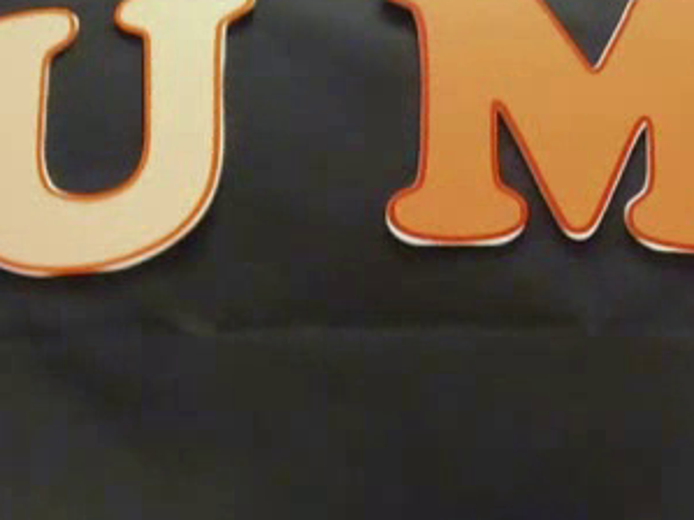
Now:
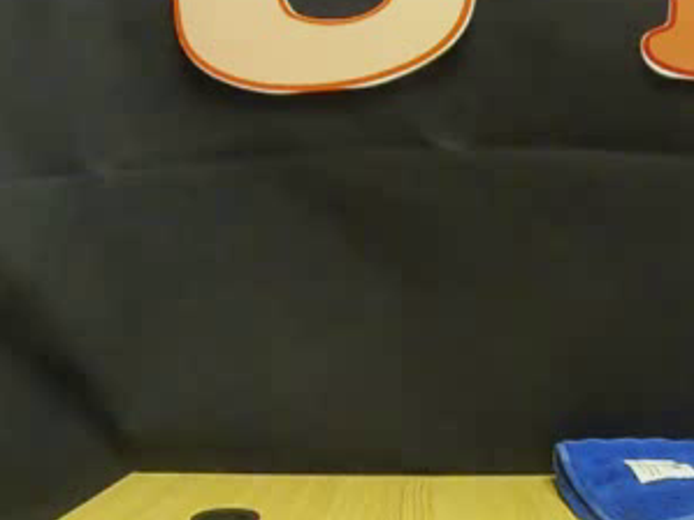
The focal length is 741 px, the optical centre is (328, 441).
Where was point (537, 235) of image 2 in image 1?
[278, 412]
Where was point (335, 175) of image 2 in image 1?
[87, 355]
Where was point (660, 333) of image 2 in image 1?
[406, 502]
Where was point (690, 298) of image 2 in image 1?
[436, 466]
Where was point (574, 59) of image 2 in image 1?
[319, 229]
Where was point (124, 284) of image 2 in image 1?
out of view
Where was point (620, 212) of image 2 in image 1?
[362, 385]
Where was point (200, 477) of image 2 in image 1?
out of view
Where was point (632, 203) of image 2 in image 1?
[374, 375]
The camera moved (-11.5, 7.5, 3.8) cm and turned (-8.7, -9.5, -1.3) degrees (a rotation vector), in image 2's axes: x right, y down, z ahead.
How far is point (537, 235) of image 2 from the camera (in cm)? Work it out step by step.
In image 1: (278, 412)
Lens distortion: too large to triangulate
Depth ≈ 59.9 cm
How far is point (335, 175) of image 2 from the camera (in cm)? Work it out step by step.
In image 1: (87, 355)
Lens distortion: too large to triangulate
Depth ≈ 61.6 cm
